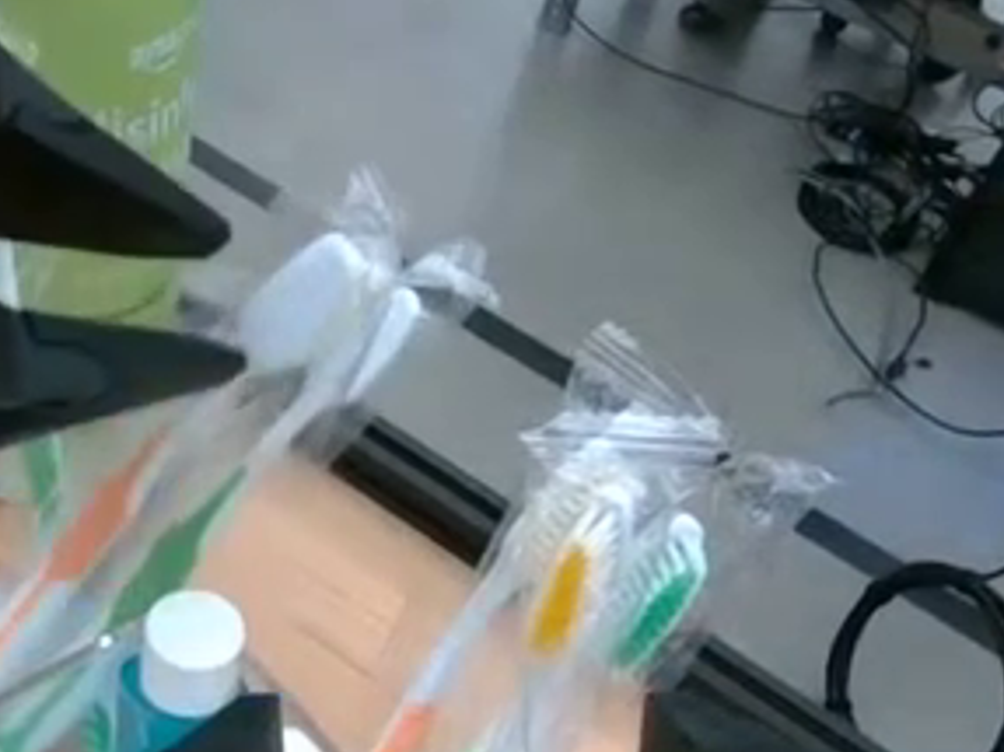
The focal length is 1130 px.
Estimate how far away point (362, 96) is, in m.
2.29
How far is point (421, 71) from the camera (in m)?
2.40
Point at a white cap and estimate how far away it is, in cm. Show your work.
Position in the image: (194, 627)
Edge pixels: (145, 654), (243, 654)
Size in the image = 243 - 145 = 98 px
Actual size ≈ 2.1 cm
Distance from the camera = focal length * actual size / size in the image = 1130 * 2.1 / 98 = 24.2 cm
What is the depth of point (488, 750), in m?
0.21
